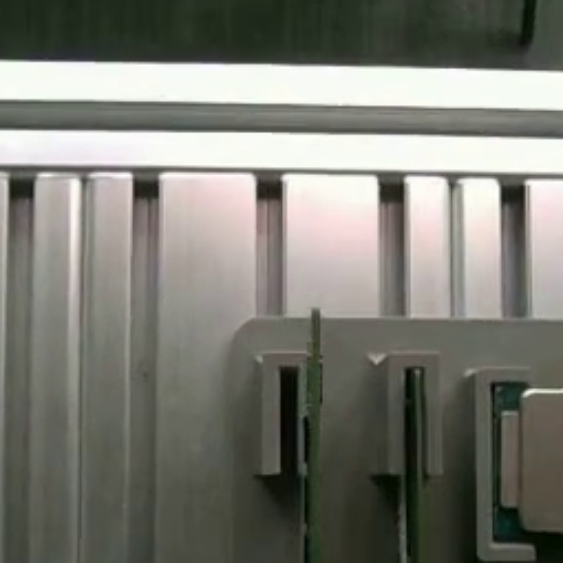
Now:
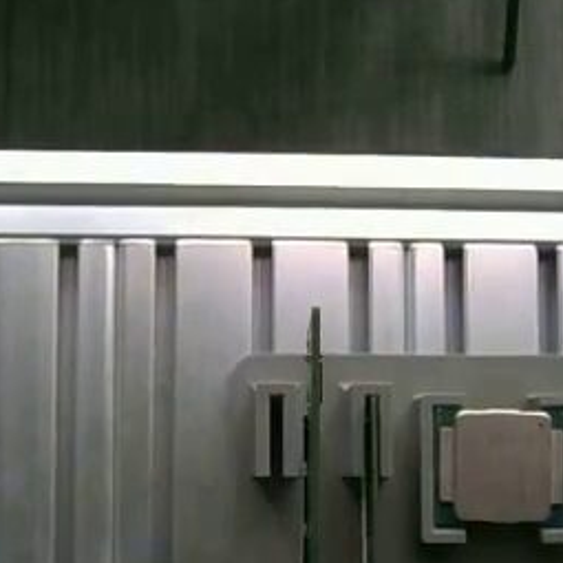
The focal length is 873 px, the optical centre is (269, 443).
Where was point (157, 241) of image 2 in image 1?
[136, 175]
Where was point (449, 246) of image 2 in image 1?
[506, 182]
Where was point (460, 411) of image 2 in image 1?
[526, 390]
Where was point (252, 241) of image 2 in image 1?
[257, 175]
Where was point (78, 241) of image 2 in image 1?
[34, 175]
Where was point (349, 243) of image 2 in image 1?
[380, 178]
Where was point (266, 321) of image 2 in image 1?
[274, 276]
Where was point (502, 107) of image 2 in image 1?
hidden
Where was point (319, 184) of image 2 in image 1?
[342, 102]
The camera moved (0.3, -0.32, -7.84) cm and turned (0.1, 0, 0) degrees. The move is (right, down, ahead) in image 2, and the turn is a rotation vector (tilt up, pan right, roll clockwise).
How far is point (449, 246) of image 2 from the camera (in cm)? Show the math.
In image 1: (506, 182)
Lens distortion: small
With the camera's turn undone = (506, 182) rotated by (-0.1, 0, 0) degrees = (506, 184)
Parallax in y = 184 - 246 = -62 px
Pixels from centre = 184 - 443 = -259 px
Depth = (focal length * move down - pixels from centre * move ahead) / parallax = (873 * (-0.32) - (-259) * (-7.84)) / (-62) = (-279.36 - 2030.56) / (-62) = -2309.92 / (-62) = 37.3 cm
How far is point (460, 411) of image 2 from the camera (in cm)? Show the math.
In image 1: (526, 390)
Lens distortion: small
With the camera's turn undone = (526, 390) rotated by (-0.1, 0, 0) degrees = (526, 392)
Parallax in x = 526 - 460 = 66 px
Pixels from centre = 526 - 269 = 257 px
Depth = (focal length * move right - pixels from centre * move ahead) / parallax = (873 * 0.3 - 257 * (-7.84)) / 66 = (261.9 - (-2014.88)) / 66 = 2276.78 / 66 = 34.5 cm
